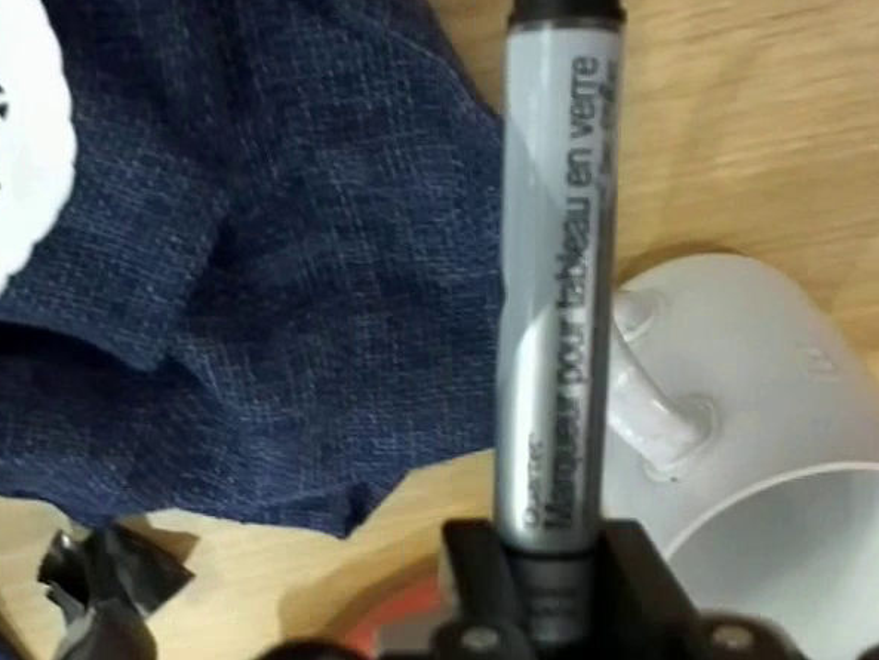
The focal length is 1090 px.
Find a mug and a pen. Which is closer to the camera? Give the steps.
Mug: pixel (741, 367), depth: about 30.9 cm
Pen: pixel (561, 279), depth: about 14.5 cm
Comparison: 14.5 < 30.9
Closer to the camera: pen
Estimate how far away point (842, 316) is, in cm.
38.4
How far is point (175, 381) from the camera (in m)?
0.357
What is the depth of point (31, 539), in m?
0.428
